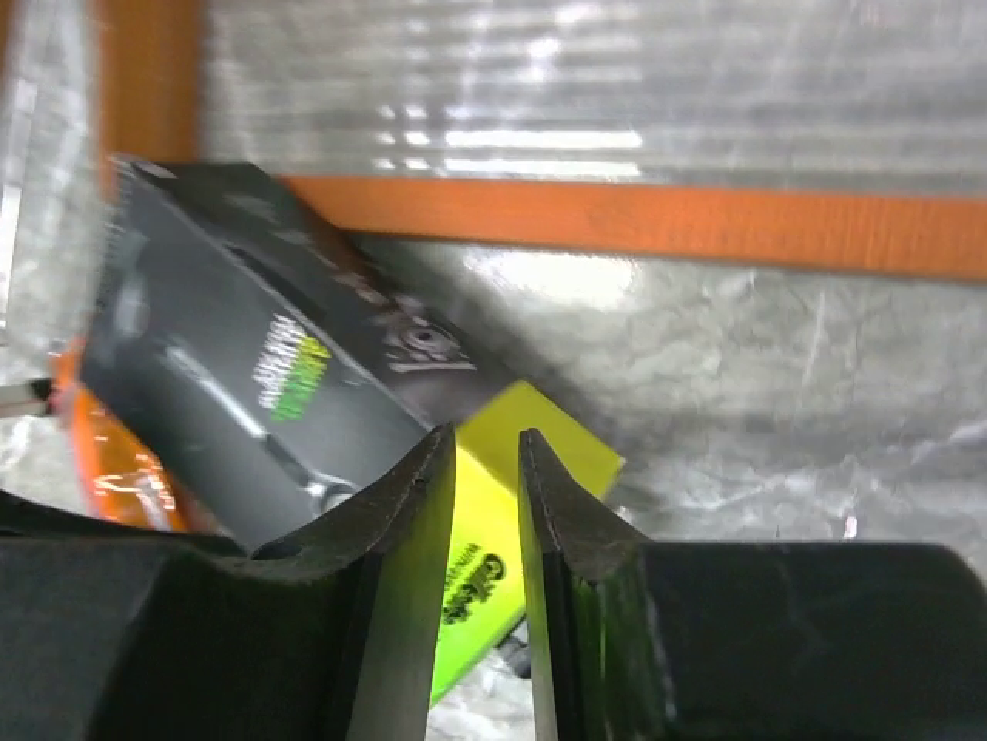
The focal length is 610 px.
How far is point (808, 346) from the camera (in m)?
0.188
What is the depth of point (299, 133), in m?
0.261
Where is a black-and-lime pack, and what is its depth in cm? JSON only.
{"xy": [252, 348], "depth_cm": 18.5}
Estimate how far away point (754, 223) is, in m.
0.170
